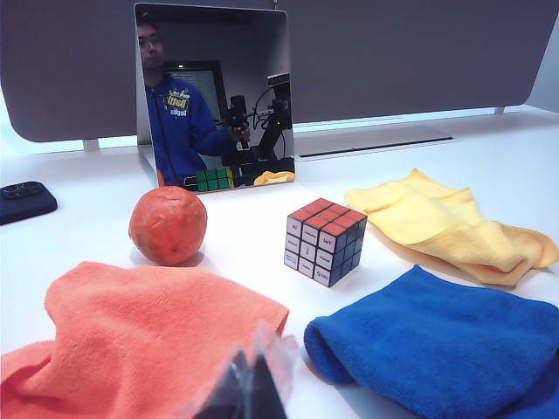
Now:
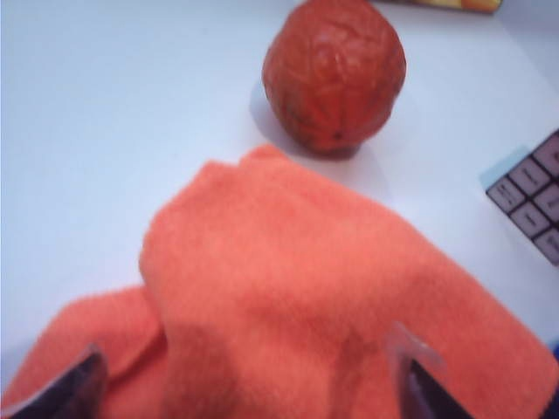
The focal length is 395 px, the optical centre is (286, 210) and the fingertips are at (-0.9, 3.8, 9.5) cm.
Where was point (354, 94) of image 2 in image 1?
[170, 223]
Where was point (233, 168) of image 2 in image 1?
[98, 263]
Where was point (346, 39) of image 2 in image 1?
[161, 202]
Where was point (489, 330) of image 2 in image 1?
[240, 298]
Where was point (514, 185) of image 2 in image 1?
[290, 252]
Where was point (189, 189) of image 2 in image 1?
[71, 271]
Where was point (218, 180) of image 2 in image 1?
[88, 266]
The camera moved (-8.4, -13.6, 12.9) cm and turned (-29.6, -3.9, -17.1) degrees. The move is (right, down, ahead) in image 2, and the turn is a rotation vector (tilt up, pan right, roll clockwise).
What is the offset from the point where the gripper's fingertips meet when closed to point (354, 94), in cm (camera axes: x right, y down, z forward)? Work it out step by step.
Match in image 1: (170, 223)
Lens distortion: small
Corrected for the turn = (170, 223) rotated by (29.6, 3.9, 17.1) degrees = (219, -30)
Disparity in x = 219 - 354 = -135 px
Pixels from centre = 219 - 286 = -67 px
Depth = (focal length · move right - pixels from centre · move ahead) / disparity = (395 · (-8.4) - (-67) · 12.9) / (-135) = (-3318 - (-864.3)) / (-135) = -2453.7 / (-135) = 18.2 cm
Right of the camera = (x - centre x) · depth / focal length = (354 - 286) · 18.2 / 395 = 3.1 cm
Down from the camera = (y - centre y) · depth / focal length = (94 - 210) · 18.2 / 395 = -5.3 cm
From the fingertips = (right, down, depth) - fingertips = (3.1, -5.3, 18.2) - (-0.9, 3.8, 9.5) = (4.0, -9.1, 8.7) cm
Between the fingers? no
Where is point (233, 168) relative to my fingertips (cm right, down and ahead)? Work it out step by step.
Match in image 1: (98, 263)
Lens distortion: small
Corrected for the turn = (98, 263) rotated by (29.6, 3.9, 17.1) degrees = (137, -5)
Disparity in y = -5 - 168 = -173 px
Pixels from centre = -5 - 210 = -215 px
Depth = (focal length · move down - pixels from centre · move ahead) / disparity = (395 · (-13.6) - (-215) · 12.9) / (-173) = (-5372 - (-2773.5)) / (-173) = -2598.5 / (-173) = 15.0 cm
Right of the camera = (x - centre x) · depth / focal length = (233 - 286) · 15.0 / 395 = -2.0 cm
Down from the camera = (y - centre y) · depth / focal length = (168 - 210) · 15.0 / 395 = -1.6 cm
From the fingertips = (right, down, depth) - fingertips = (-2.0, -1.6, 15.0) - (-0.9, 3.8, 9.5) = (-1.1, -5.4, 5.5) cm
Between the fingers? no
